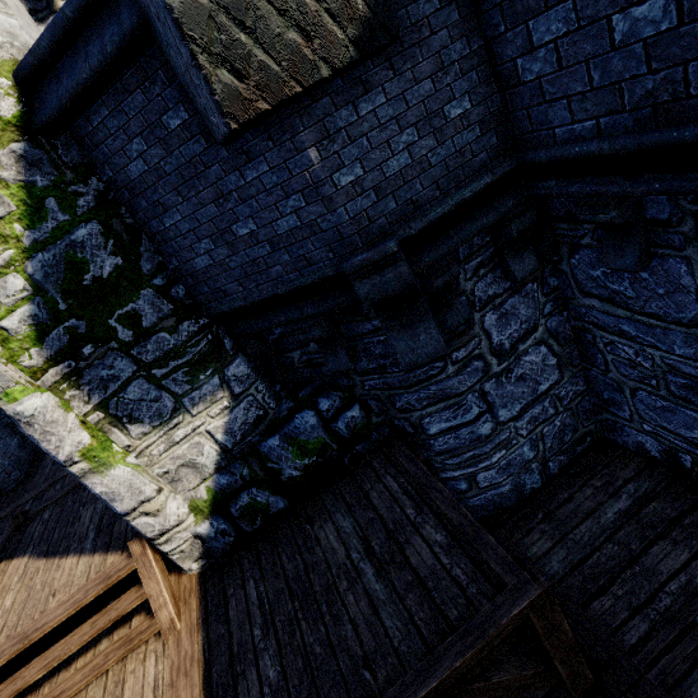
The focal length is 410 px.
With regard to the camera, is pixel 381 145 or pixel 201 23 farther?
pixel 381 145

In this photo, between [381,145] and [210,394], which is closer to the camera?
[381,145]

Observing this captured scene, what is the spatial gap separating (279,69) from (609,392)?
17.5 ft

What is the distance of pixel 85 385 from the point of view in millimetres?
4064

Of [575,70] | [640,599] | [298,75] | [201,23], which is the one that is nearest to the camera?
[201,23]

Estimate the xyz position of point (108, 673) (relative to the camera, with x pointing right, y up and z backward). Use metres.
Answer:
(-2.51, -3.37, -4.35)

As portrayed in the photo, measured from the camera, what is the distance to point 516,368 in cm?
510

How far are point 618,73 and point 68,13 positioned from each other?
147 inches

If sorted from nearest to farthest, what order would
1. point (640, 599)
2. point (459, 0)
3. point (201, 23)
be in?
1. point (201, 23)
2. point (459, 0)
3. point (640, 599)

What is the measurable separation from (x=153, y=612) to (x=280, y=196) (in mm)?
4467

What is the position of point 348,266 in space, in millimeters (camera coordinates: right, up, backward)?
(-8, 674, -3289)

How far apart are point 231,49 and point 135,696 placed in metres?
5.49

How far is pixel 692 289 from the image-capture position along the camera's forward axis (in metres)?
3.55

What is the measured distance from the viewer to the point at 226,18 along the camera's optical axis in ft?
7.03

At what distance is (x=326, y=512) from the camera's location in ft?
15.4

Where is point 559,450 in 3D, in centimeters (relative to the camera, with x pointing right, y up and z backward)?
(299, -143, -591)

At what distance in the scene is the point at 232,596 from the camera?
4379 millimetres

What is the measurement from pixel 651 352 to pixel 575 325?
3.02 feet

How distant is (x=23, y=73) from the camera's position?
316 cm

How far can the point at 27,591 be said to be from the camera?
5242 mm

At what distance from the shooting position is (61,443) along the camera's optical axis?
393 cm

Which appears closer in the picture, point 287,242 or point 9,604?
point 287,242

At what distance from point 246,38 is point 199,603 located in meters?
5.17
